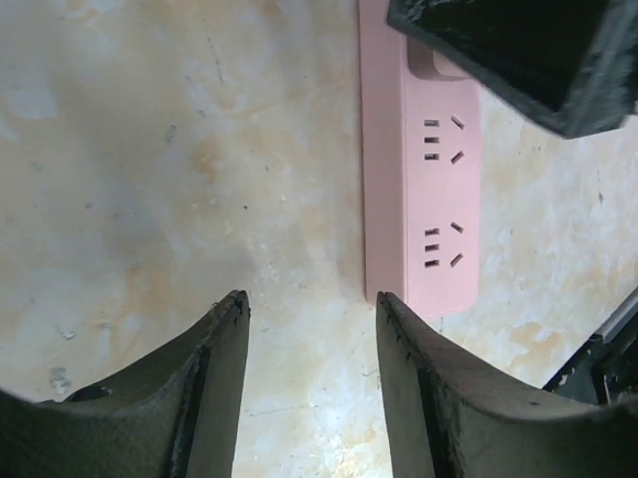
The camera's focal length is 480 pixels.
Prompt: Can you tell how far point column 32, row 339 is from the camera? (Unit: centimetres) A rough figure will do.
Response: 14 cm.

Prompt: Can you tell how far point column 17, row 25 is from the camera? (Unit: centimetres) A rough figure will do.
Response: 13 cm.

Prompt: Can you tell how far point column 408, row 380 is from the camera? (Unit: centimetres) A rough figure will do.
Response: 10 cm.

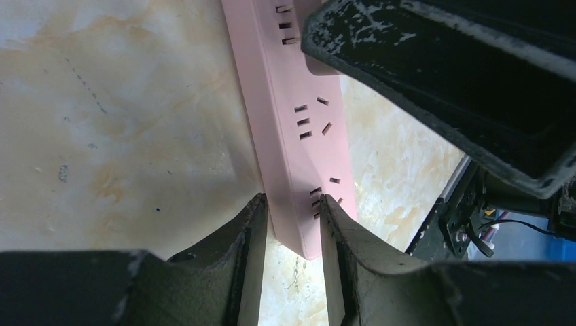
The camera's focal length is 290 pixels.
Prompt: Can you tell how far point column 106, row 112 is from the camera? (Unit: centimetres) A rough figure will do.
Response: 11 cm.

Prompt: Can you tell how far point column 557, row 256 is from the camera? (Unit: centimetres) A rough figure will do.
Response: 61 cm.

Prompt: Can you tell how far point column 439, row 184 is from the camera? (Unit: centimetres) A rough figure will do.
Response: 30 cm.

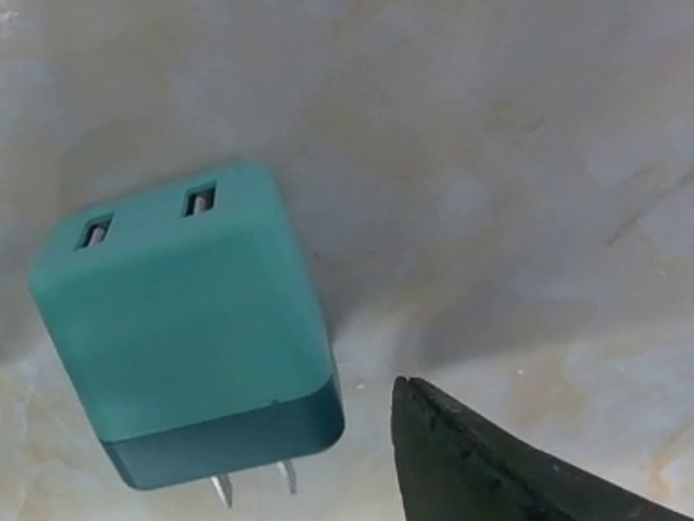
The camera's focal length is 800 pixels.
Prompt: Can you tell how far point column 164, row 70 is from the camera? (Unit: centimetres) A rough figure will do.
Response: 13 cm.

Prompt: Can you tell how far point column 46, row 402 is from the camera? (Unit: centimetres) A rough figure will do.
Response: 16 cm.

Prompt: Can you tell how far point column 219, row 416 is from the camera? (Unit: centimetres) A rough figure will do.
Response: 13 cm.

